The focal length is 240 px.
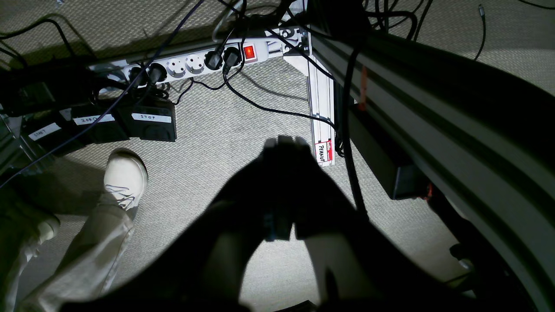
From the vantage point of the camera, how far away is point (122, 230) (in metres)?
0.723

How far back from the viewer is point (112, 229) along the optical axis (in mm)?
702
